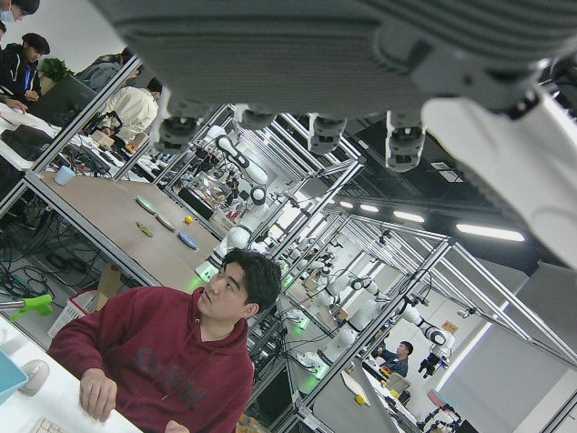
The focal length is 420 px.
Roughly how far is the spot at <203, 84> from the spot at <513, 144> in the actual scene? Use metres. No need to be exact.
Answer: 0.07
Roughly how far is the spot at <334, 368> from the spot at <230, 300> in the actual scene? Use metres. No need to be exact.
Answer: 1.18
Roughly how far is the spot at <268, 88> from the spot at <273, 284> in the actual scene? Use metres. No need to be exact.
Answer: 1.22
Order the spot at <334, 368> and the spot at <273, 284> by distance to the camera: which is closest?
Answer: spot at <273, 284>
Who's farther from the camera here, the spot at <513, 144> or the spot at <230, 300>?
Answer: spot at <230, 300>
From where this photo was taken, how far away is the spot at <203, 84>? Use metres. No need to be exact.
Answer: 0.10
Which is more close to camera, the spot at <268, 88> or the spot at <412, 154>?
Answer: spot at <268, 88>
